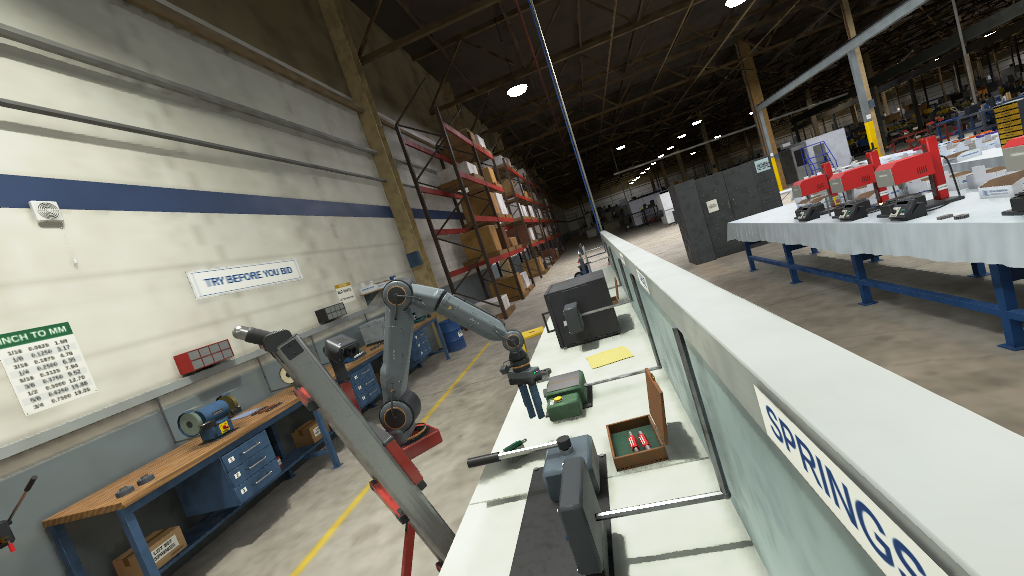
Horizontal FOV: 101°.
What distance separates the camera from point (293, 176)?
6.146 metres

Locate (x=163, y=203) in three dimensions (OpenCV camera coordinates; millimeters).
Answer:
(-3376, -819, 4118)

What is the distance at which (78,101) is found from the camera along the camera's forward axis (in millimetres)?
3657

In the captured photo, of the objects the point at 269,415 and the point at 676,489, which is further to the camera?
the point at 269,415

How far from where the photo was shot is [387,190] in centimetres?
881.9

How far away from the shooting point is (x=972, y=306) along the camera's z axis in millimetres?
2856

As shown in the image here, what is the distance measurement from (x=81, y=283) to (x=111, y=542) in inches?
75.61

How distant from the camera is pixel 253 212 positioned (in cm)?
519.6

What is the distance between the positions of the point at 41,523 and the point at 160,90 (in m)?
4.041

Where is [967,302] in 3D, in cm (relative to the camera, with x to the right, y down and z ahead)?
(309.7, 9.9, 289.0)

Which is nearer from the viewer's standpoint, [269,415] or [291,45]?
[269,415]

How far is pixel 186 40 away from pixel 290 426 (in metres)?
4.666

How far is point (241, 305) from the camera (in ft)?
15.205

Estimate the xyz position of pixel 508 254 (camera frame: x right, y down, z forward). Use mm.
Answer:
(-104, -996, 12639)

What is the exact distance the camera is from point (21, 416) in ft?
9.047

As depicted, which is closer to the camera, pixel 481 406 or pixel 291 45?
pixel 481 406

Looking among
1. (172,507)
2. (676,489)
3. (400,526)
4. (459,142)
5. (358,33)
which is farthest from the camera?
(459,142)

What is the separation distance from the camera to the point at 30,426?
2784mm

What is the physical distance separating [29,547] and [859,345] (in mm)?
5849

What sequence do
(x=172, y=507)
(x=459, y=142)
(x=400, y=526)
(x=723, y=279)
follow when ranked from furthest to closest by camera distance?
1. (x=459, y=142)
2. (x=723, y=279)
3. (x=172, y=507)
4. (x=400, y=526)

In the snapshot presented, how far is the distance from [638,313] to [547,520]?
169.3cm

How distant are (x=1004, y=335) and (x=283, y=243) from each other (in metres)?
6.783

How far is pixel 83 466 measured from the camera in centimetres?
297.8
